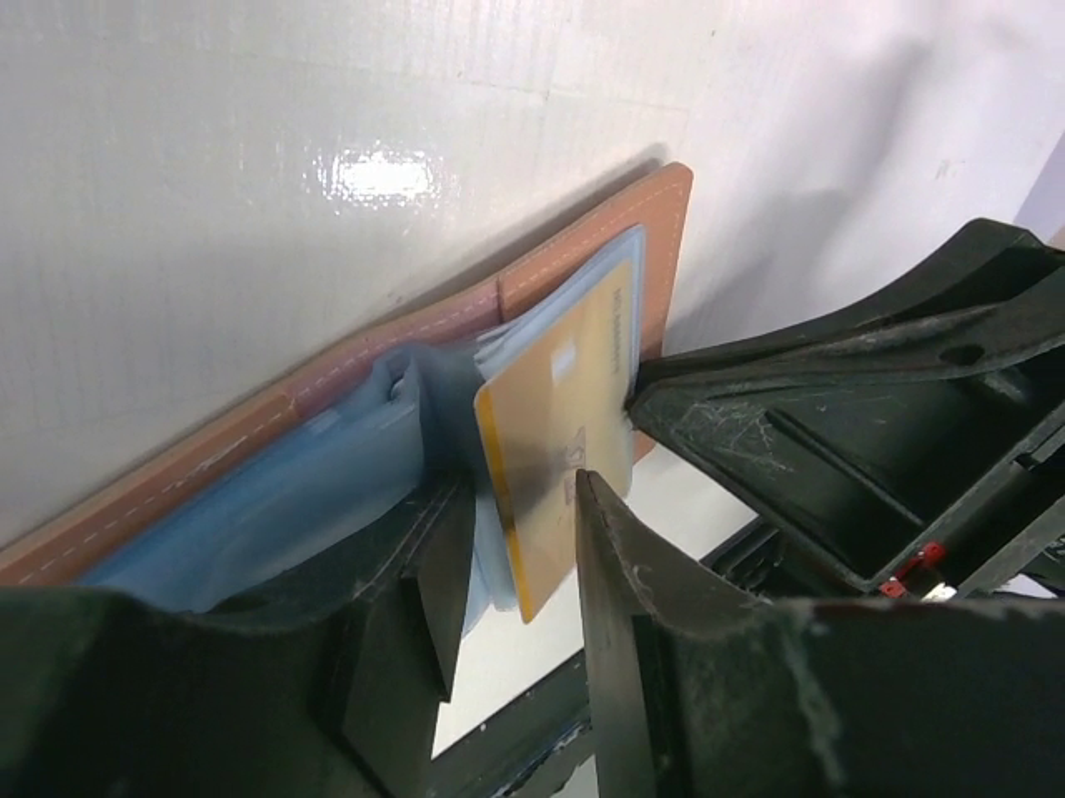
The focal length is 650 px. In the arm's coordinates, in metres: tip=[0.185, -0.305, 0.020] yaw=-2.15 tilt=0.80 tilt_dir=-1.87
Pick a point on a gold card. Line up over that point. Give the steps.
Gold card: at (553, 419)
Spot straight below the gripper: (519, 476)
Offset right in the image ≈ 0.010 m
Offset up in the image ≈ 0.012 m
Image right, in the arm's axes = (cos(yaw), sin(yaw)) = (cos(-2.15), sin(-2.15)) = (-0.547, -0.837)
Image up, in the arm's axes = (-sin(yaw), cos(yaw)) = (0.837, -0.547)
Move = offset right × image right + offset up × image up = 0.010 × (-0.547, -0.837) + 0.012 × (0.837, -0.547) = (0.005, -0.015) m
Target = tip + move = (0.185, -0.305) + (0.005, -0.015) = (0.190, -0.320) m
Distance to move = √(0.005² + (-0.015)²) = 0.016 m
Already lined up (within 0.02 m)? 0.016 < 0.02, so yes
